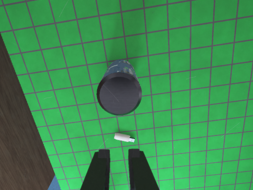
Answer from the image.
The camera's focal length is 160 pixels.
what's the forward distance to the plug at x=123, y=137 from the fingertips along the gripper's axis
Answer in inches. Approx. 7.6 inches
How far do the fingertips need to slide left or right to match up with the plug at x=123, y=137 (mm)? Right by 11 millimetres
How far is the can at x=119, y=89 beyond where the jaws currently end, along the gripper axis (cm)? Approx. 9.8 centimetres
